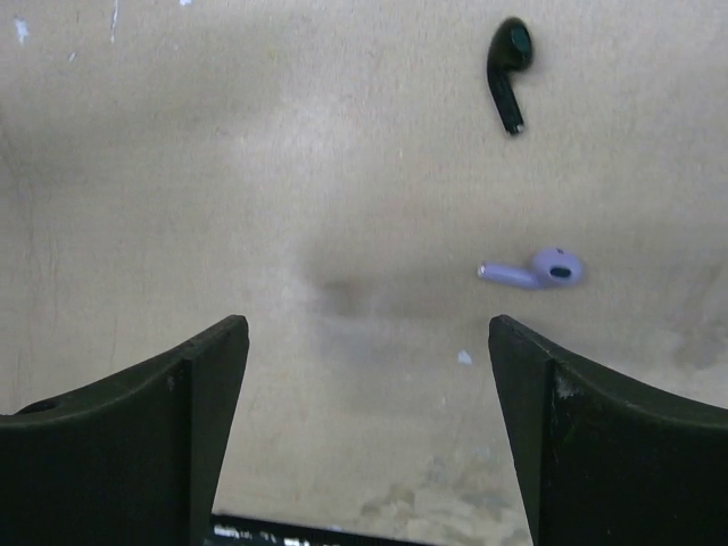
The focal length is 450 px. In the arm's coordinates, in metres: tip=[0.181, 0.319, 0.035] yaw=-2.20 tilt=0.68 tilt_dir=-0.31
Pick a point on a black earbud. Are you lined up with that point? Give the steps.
Black earbud: at (512, 48)
Where the gripper would land if lowered vertically: (384, 304)
Gap right in the image ≈ 0.041 m
Gap up in the image ≈ 0.084 m
Image right, in the arm's axes = (cos(yaw), sin(yaw)) = (cos(-2.20), sin(-2.20)) = (-0.589, -0.808)
Image up, in the arm's axes = (-sin(yaw), cos(yaw)) = (0.808, -0.589)
Move = gap right × image right + gap up × image up = 0.041 × (-0.589, -0.808) + 0.084 × (0.808, -0.589) = (0.044, -0.083) m
New position = tip + move = (0.181, 0.319) + (0.044, -0.083) = (0.225, 0.236) m
Distance to move = √(0.044² + (-0.083)²) = 0.094 m
Lined up (within 0.02 m)? 0.094 ≥ 0.02, so no
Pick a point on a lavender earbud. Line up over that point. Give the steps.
Lavender earbud: at (557, 267)
Where the gripper would land if lowered vertically: (384, 304)
Gap right in the image ≈ 0.062 m
Gap up in the image ≈ 0.018 m
Image right, in the arm's axes = (cos(yaw), sin(yaw)) = (cos(-2.20), sin(-2.20)) = (-0.589, -0.808)
Image up, in the arm's axes = (-sin(yaw), cos(yaw)) = (0.808, -0.589)
Move = gap right × image right + gap up × image up = 0.062 × (-0.589, -0.808) + 0.018 × (0.808, -0.589) = (-0.022, -0.061) m
New position = tip + move = (0.181, 0.319) + (-0.022, -0.061) = (0.159, 0.258) m
Distance to move = √((-0.022)² + (-0.061)²) = 0.065 m
Lined up already (within 0.02 m)? 0.065 ≥ 0.02, so no
